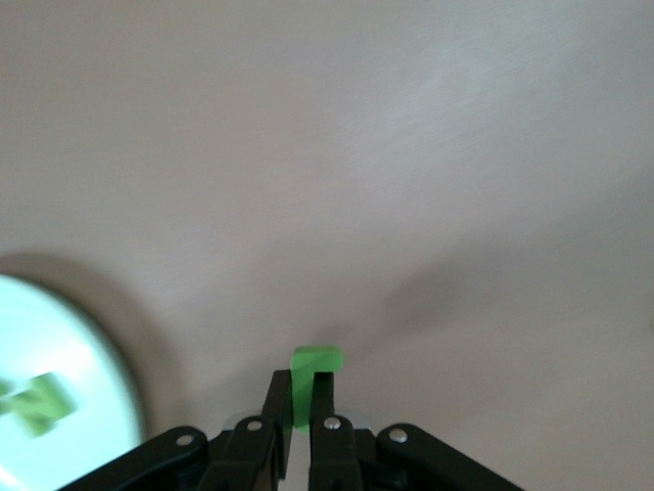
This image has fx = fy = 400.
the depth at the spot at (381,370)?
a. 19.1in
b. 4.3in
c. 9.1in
c.
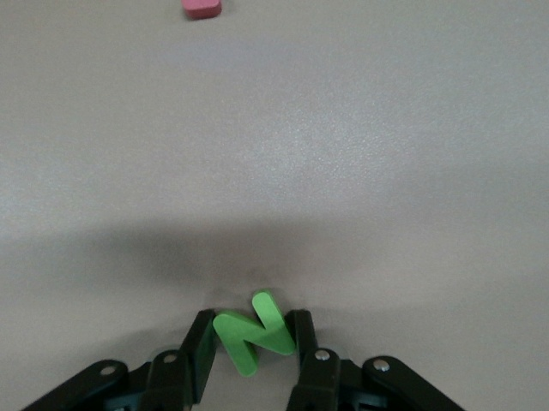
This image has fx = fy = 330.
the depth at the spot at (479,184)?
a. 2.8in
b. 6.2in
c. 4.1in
b.
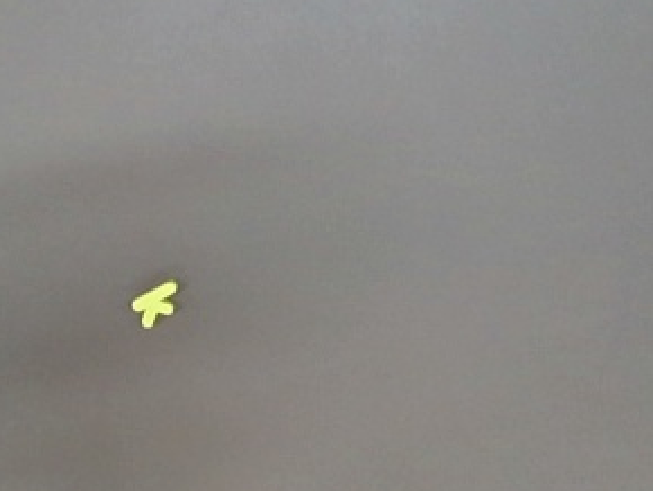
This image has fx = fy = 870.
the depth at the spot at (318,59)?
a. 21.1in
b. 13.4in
a.
